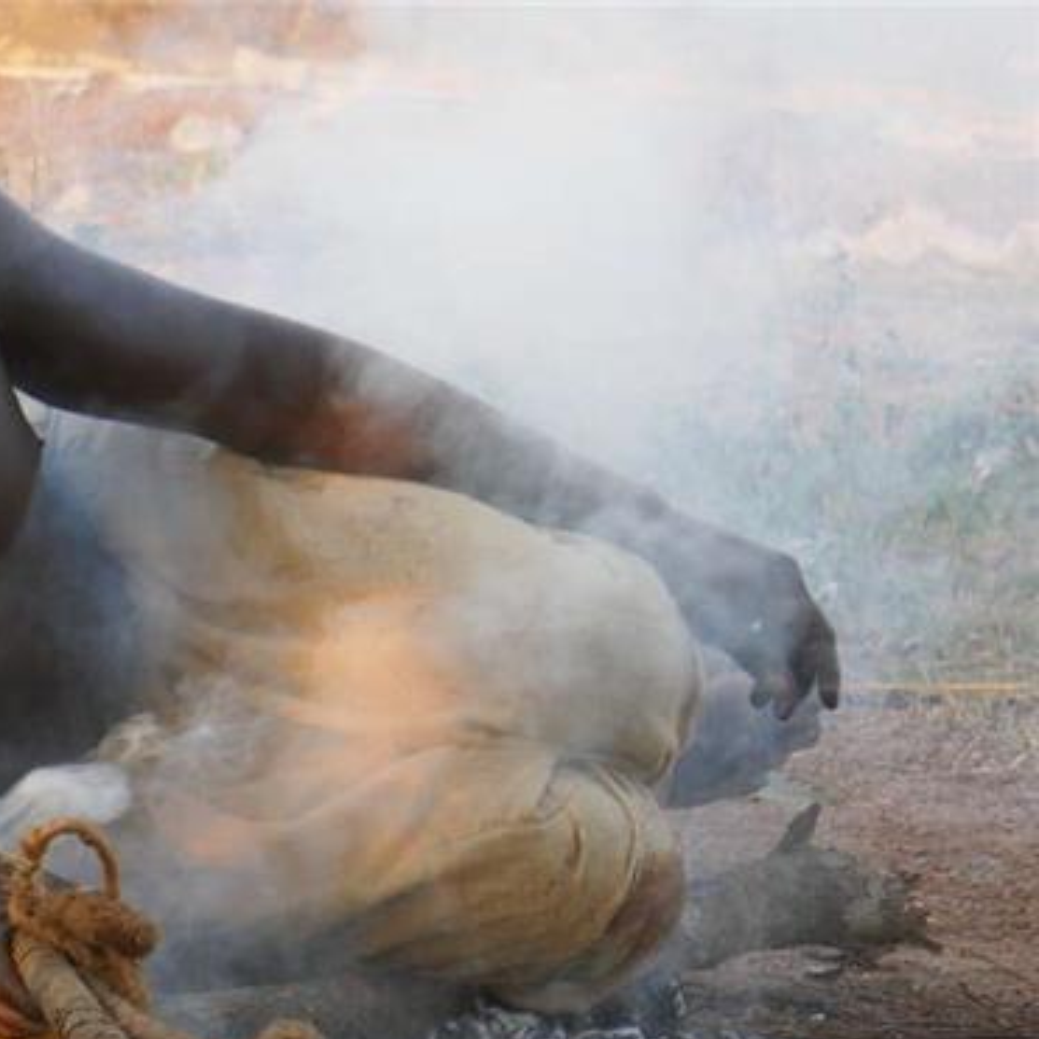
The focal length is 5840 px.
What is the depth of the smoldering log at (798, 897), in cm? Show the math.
Edge pixels: (667, 947), (927, 917)
Physical size ≈ 29.8 cm
Apparent size = √((927 − 667)² + (947 − 917)²) = 262 px
Depth = focal length × physical size / apparent size = 5840 × 29.8 / 262 = 664.2 cm
